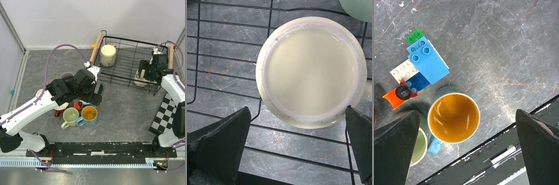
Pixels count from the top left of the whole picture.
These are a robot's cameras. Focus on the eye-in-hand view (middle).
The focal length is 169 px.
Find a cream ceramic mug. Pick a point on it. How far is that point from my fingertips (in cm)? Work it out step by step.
Where the fingertips would meet: at (297, 111), depth ≈ 15.0 cm
Cream ceramic mug: at (312, 72), depth ≈ 14.7 cm
Forward = object depth − fingertip depth = 14.7 − 15.0 = -0.3 cm
Right of the fingertips ≈ 1.3 cm
Down from the fingertips ≈ -3.4 cm
Distance = √(forward² + right² + down²) = √((-0.3)² + 1.3² + (-3.4)²) = 3.7 cm
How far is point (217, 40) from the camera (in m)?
0.265
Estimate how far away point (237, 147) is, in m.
0.119
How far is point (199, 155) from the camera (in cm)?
7.4
